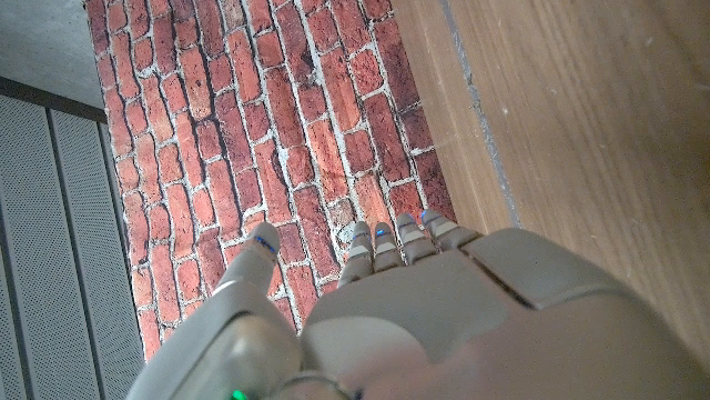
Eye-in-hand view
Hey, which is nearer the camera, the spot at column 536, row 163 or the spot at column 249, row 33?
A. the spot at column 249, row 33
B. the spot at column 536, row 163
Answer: B.
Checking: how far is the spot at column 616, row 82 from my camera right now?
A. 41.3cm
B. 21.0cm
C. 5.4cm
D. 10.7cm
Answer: D.
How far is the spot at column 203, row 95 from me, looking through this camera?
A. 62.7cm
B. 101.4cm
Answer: A.
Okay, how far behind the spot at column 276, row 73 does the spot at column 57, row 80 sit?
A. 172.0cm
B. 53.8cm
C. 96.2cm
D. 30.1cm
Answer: B.
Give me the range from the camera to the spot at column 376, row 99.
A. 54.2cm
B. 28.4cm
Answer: A.
